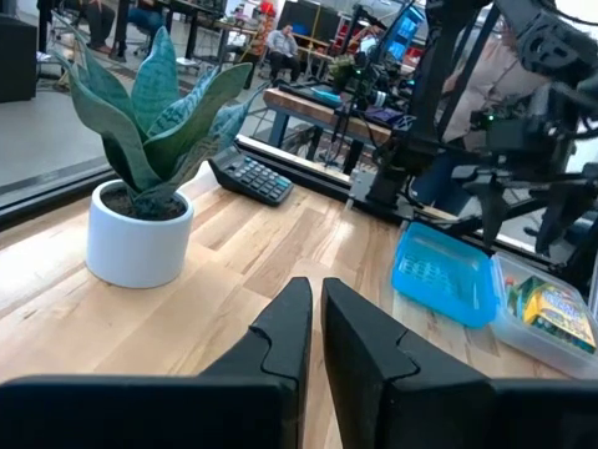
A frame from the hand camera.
Query: Tell me which of the surface at (85, 142) and the surface at (270, 59) sits nearer to the lens. Reply in plain English.
Result: The surface at (85, 142) is nearer.
Query: Is the surface at (107, 33) at a shallower depth than the surface at (343, 116)?
Result: no
Query: What's the range from the camera to the surface at (265, 166) in feet? Round it. Reply in plain English.
Result: Roughly 3 feet from the viewpoint.
Query: Give the depth of the surface at (275, 139) relative to the camera. I need it in feet. Round it. Reply in plain English.
Result: The camera is 6 feet from the surface at (275, 139).
Query: What's the distance between the surface at (66, 280) and the surface at (270, 59) in feet? Round it. Reply in plain English.
Result: The distance is about 15 feet.
